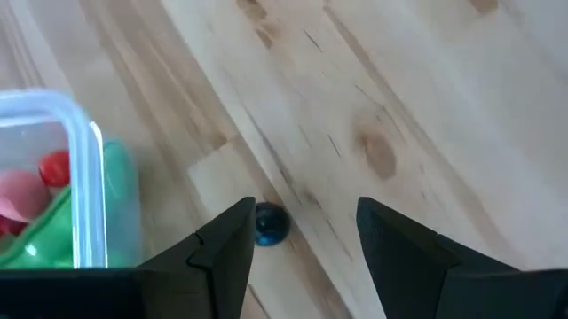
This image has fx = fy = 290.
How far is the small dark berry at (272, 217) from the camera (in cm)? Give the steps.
True size ≈ 2.5 cm
Endpoints: (272, 203), (272, 245)
Size in the image = 245 - 203 = 42 px
Distance from the camera = focal length * true size / size in the image = 290 * 2.5 / 42 = 17.3 cm
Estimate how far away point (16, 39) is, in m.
0.209
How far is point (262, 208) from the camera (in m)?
0.172
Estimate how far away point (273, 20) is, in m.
0.189
